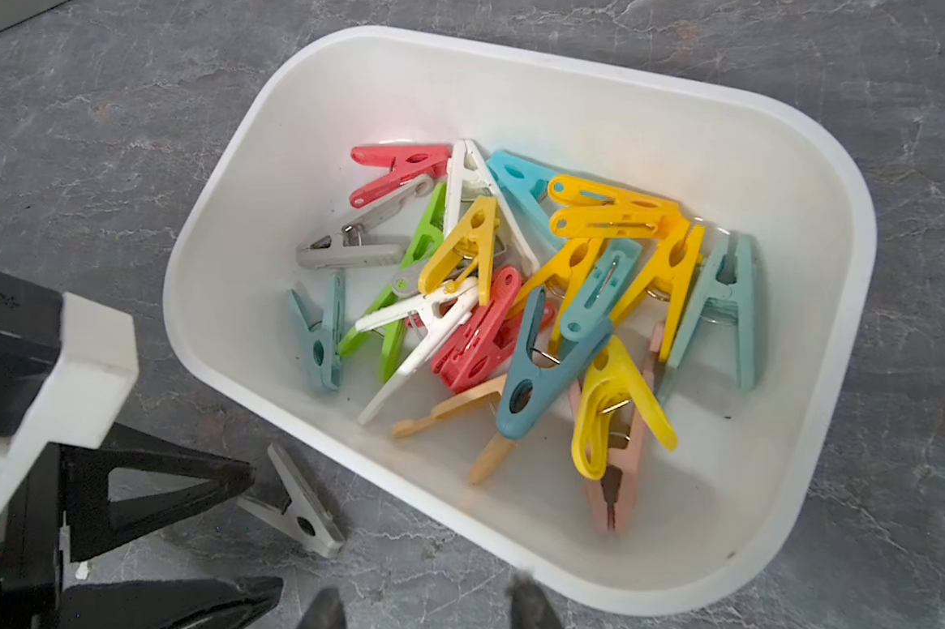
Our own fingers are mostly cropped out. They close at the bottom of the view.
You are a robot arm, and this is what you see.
Please report the left/right offset of the box at [596, 109] from the gripper. Measure in cm. Number only. Positive means right. 7.0
fingertips to the box at [596, 109], forward component along the gripper's pointing direction only in cm? Number only. 16.8
